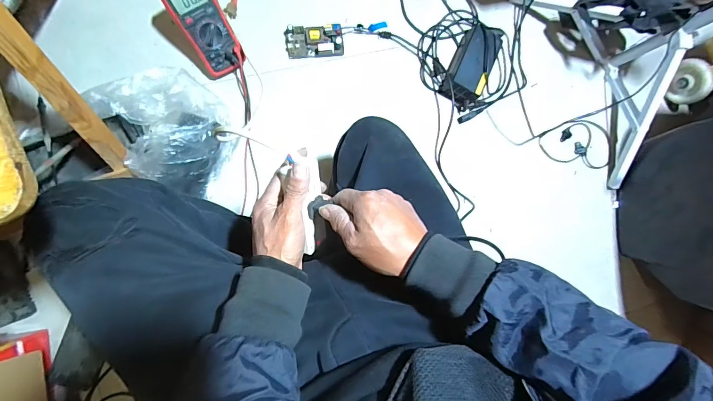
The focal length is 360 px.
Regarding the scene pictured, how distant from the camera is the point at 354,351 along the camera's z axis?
1.252 feet

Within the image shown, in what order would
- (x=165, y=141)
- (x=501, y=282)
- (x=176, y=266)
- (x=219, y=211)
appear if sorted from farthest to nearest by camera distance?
(x=165, y=141) → (x=219, y=211) → (x=176, y=266) → (x=501, y=282)

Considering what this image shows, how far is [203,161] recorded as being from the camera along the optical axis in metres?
0.693

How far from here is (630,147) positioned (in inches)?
34.57

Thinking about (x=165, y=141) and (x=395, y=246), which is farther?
(x=165, y=141)

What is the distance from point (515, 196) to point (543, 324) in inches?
27.20

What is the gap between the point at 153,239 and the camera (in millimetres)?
404

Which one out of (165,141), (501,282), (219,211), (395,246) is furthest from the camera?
(165,141)

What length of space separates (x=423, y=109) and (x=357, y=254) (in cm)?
56.9

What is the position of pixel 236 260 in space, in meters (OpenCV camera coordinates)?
(-0.149, 0.074, 0.449)

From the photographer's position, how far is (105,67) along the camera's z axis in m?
0.763

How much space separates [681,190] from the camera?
75.8 cm

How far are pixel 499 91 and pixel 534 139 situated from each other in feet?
0.516

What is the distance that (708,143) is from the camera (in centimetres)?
70.2

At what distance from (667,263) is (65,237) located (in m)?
1.104

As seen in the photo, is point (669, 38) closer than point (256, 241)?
No

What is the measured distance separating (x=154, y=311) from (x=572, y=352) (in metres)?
0.391

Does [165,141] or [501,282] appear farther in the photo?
[165,141]

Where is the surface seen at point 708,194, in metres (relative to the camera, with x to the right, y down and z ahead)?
(0.679, -0.012, 0.694)

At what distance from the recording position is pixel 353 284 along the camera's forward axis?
433 millimetres

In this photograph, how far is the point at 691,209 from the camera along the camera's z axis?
0.738 meters

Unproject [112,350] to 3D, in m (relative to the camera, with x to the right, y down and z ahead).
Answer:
(-0.251, 0.155, 0.372)

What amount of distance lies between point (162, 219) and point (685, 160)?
979 mm
